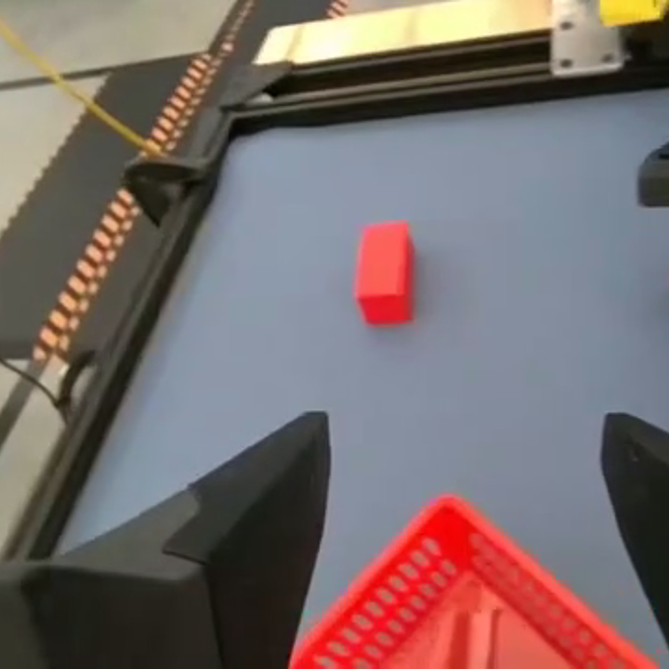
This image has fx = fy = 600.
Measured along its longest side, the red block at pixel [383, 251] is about 0.065m.
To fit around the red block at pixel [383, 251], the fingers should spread 0.034m.
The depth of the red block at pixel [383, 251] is 0.376m.
